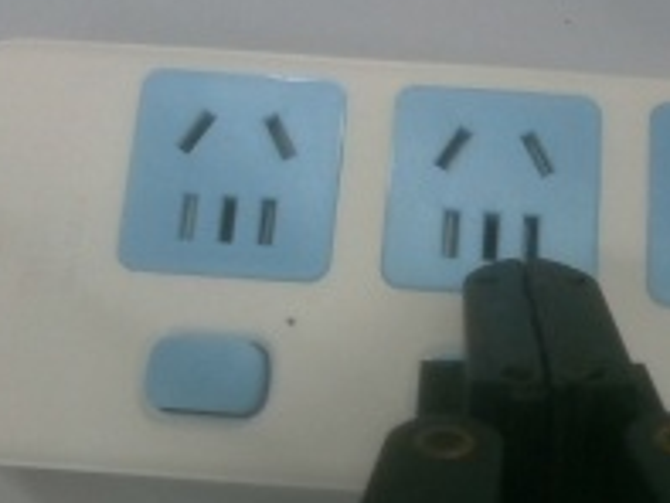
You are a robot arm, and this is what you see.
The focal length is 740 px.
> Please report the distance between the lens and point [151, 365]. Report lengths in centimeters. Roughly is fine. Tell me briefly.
It's 11 centimeters away.
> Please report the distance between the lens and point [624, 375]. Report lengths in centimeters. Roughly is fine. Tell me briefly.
Approximately 7 centimeters.
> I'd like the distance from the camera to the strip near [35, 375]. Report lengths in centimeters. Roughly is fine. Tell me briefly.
12 centimeters, roughly.
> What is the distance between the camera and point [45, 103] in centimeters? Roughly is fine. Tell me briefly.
Close to 13 centimeters.
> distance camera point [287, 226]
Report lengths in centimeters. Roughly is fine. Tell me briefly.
Roughly 12 centimeters from the viewpoint.
